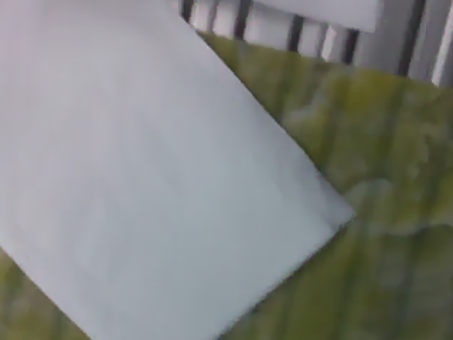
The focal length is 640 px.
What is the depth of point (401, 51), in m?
0.443
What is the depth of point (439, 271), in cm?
45.3
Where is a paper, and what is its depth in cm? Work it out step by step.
Position in the image: (77, 119)
Edge pixels: (9, 252), (219, 60)
Span in the image = sqrt((219 - 9)**2 + (252 - 60)**2) = 285 px
Real span ~ 20.0 cm
Distance from the camera = focal length * real span / span in the image = 640 * 20.0 / 285 = 44.9 cm
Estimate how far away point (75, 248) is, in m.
0.453
